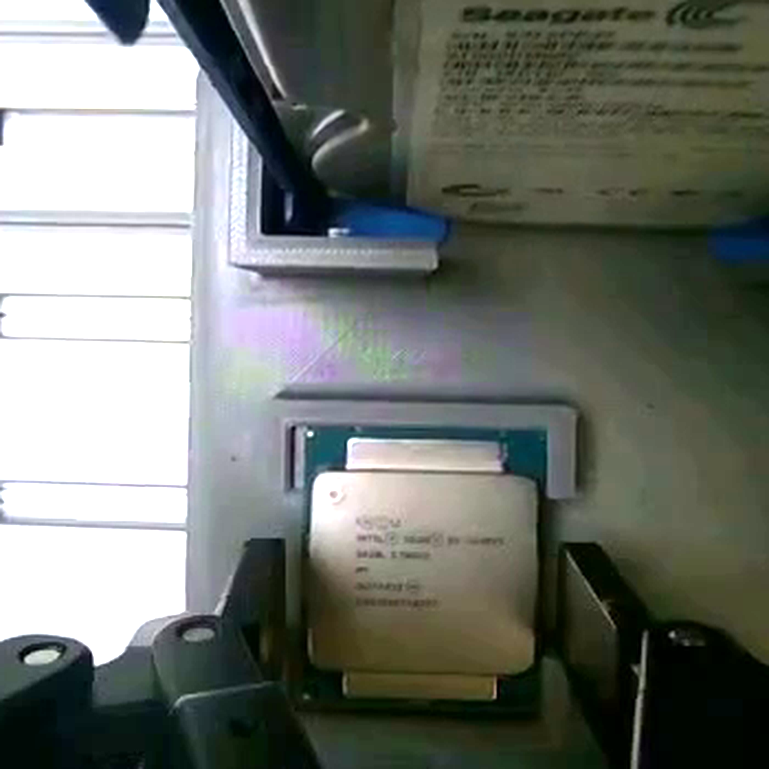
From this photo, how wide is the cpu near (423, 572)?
Roughly 4.2 cm.
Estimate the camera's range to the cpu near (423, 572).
Depth: 15.4 cm.
